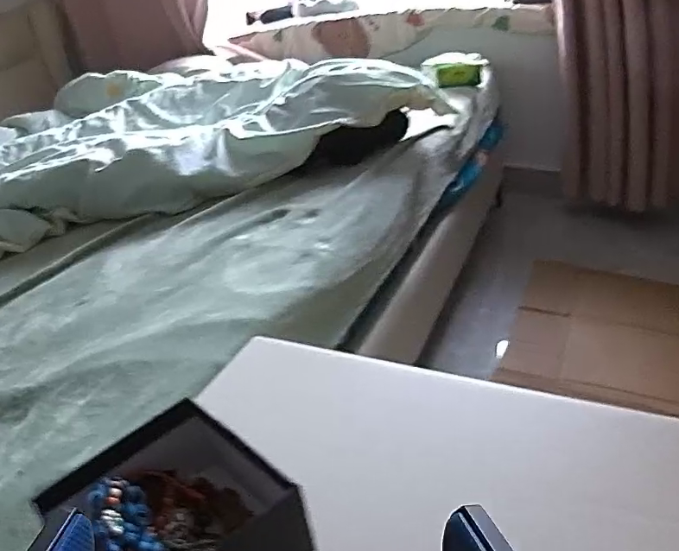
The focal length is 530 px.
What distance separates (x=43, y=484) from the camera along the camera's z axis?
0.313m

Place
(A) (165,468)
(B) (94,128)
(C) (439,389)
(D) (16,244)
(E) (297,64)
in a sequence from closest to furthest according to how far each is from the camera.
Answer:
(A) (165,468)
(C) (439,389)
(D) (16,244)
(B) (94,128)
(E) (297,64)

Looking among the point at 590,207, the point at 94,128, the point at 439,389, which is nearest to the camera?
the point at 439,389

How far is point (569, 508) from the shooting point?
0.836 ft

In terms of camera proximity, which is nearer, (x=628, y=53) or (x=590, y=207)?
(x=628, y=53)

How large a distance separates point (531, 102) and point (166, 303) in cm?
145.7

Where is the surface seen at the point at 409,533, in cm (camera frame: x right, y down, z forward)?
(4.0, 13.5, 25.9)

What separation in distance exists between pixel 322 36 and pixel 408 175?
1.192 metres

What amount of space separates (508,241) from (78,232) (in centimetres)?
112.1

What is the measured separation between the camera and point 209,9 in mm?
1777

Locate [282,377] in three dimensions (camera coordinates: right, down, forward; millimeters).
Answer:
(-42, 76, 390)

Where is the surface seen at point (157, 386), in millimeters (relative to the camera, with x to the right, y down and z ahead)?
(-147, 88, 407)

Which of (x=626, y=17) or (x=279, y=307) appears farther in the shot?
(x=626, y=17)

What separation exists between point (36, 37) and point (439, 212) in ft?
7.223

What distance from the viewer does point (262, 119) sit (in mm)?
879

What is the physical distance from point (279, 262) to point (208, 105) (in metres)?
0.802

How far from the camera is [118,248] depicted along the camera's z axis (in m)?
0.691

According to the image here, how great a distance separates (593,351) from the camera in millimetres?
1020

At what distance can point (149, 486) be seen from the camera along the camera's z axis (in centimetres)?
27.5

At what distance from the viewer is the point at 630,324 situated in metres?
1.078

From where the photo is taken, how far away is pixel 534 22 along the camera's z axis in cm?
144.0

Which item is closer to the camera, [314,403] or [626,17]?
[314,403]

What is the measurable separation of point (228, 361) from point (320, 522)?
0.194m
